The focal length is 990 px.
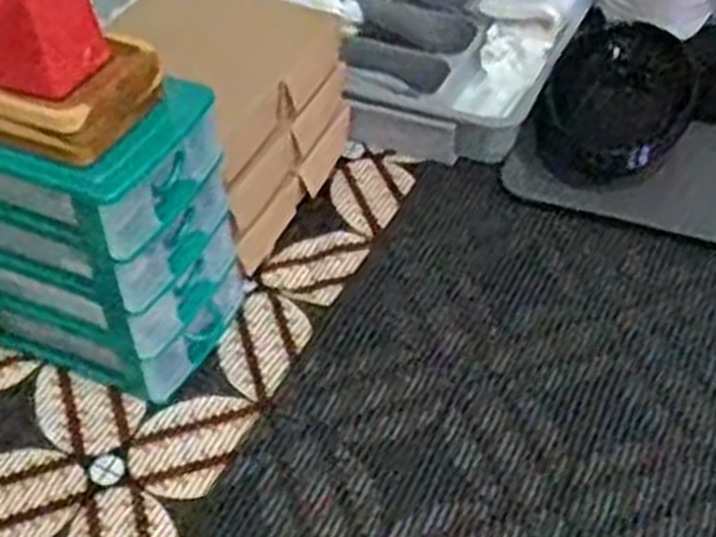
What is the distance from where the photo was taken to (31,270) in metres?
0.73

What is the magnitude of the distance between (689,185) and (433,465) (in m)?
0.35

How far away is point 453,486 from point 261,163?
350mm

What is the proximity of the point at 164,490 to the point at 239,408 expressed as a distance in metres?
0.09

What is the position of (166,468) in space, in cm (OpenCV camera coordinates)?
(-14.2, 14.9, 72.5)

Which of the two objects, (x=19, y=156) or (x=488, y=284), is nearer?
(x=19, y=156)

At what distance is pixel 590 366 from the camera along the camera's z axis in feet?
2.53

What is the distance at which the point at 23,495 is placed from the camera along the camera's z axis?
0.71 m

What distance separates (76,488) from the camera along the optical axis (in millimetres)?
716

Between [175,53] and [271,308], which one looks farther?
[175,53]

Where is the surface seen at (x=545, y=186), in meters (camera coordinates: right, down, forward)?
(0.172, -0.073, 0.906)

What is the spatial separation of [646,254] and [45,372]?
509 mm

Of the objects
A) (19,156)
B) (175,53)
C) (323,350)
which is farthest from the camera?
(175,53)

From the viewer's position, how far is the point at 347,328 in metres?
0.81

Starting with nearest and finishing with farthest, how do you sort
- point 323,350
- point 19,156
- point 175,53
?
point 19,156 → point 323,350 → point 175,53

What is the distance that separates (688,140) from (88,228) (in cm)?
55.7

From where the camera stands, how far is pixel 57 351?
789 millimetres

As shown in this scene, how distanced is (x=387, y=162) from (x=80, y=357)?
1.181ft

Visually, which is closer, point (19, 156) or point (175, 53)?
point (19, 156)

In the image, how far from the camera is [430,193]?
92.8 cm

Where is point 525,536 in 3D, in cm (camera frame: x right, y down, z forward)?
(11.6, 18.6, 66.9)

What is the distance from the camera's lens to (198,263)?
758 mm

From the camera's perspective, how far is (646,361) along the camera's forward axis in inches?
30.31
